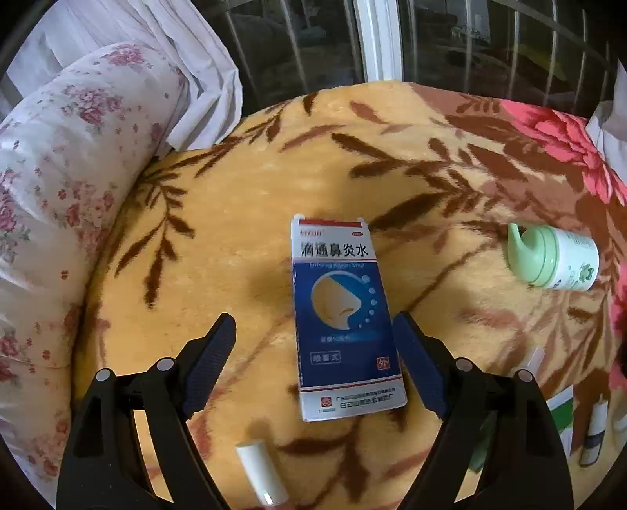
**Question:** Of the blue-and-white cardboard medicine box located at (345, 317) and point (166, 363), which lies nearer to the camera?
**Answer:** point (166, 363)

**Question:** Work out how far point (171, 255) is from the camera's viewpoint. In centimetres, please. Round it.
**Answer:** 20

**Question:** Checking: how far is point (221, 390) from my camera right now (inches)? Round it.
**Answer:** 5

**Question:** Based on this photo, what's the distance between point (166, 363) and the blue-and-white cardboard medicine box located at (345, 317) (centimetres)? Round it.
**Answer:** 8

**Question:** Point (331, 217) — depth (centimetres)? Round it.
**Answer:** 19

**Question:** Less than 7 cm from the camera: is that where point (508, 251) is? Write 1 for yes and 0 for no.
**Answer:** 0

